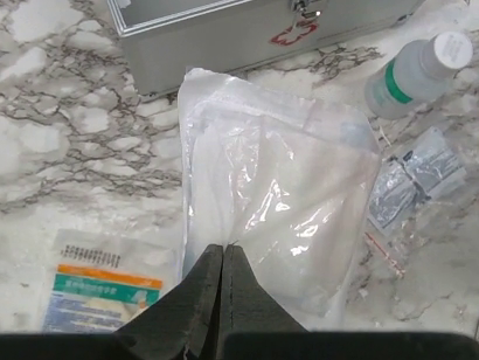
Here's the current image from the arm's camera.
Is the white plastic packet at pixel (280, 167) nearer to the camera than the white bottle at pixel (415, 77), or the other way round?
The white plastic packet.
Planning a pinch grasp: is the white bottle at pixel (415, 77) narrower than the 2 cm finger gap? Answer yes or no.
No.
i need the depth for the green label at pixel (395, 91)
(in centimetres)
35.5 cm.
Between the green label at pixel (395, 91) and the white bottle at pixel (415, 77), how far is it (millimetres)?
24 mm.
